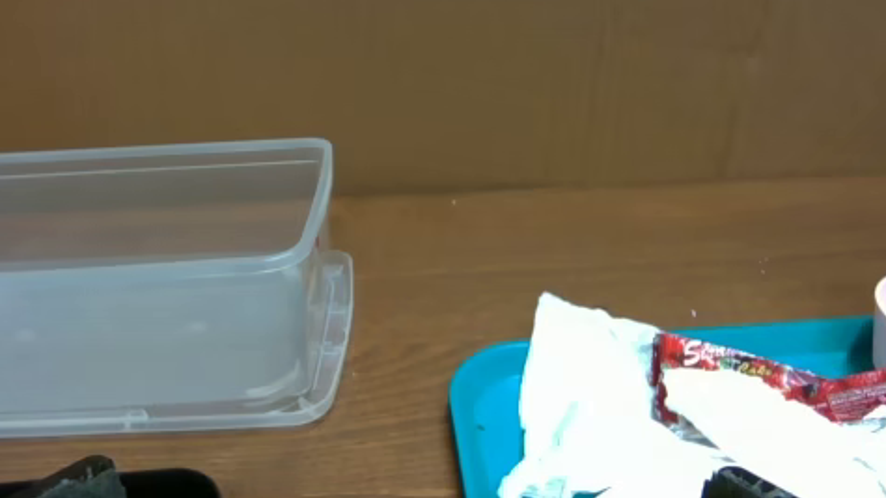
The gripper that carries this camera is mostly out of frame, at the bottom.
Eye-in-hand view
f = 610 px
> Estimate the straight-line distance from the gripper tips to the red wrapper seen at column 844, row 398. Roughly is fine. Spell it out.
Twenty-nine centimetres.
